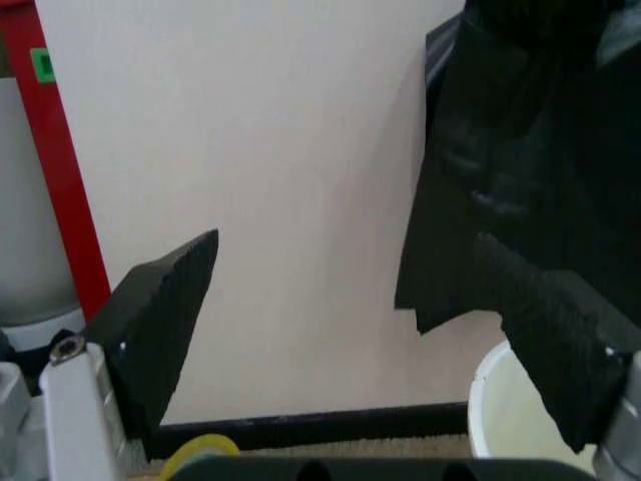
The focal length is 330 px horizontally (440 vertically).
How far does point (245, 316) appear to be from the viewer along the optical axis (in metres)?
0.507

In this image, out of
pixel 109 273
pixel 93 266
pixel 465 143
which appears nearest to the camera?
pixel 465 143

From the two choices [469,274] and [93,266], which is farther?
[93,266]

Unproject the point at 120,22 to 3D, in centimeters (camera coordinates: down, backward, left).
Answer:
(-20.1, -38.3, 24.4)

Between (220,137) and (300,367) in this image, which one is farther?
(300,367)

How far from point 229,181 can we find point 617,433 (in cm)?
43.1

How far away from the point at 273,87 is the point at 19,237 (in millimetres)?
626

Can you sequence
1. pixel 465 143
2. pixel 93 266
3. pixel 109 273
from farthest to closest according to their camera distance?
pixel 93 266, pixel 109 273, pixel 465 143

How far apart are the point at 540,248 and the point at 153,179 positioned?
53.9 cm

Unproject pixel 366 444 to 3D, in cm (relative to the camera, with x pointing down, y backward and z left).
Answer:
(26.8, -57.1, -8.0)

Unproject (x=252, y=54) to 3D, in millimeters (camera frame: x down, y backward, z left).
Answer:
(-176, -398, 85)

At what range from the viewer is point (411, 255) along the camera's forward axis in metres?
0.425

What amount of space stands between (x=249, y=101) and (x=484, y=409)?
0.372 meters

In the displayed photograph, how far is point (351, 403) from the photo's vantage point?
564 millimetres

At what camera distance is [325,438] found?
0.575m

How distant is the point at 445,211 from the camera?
1.326 ft

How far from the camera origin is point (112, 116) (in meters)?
0.416

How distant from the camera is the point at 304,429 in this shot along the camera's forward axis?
0.569 meters

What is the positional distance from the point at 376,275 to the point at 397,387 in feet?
0.558

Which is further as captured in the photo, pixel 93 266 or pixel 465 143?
pixel 93 266

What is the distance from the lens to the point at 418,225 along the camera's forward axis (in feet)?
1.345

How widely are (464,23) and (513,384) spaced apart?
290 millimetres

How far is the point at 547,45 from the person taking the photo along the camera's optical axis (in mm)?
359
